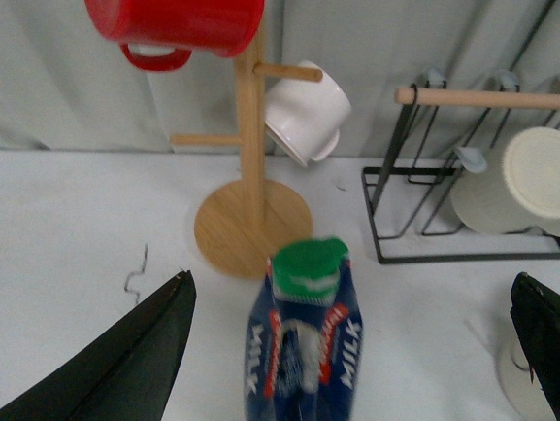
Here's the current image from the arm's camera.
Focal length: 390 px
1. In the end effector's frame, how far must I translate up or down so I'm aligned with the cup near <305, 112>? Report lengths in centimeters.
Down: 3.1 centimeters.
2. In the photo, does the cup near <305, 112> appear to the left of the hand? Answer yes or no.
Yes.
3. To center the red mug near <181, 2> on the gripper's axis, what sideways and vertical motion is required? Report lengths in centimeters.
Left: 6.8 centimeters / up: 5.7 centimeters.
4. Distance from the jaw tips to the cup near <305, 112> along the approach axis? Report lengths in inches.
Roughly 9.0 inches.
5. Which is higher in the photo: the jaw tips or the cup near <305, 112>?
The cup near <305, 112>.
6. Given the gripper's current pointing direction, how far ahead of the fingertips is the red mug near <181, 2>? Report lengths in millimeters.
Roughly 119 millimeters.
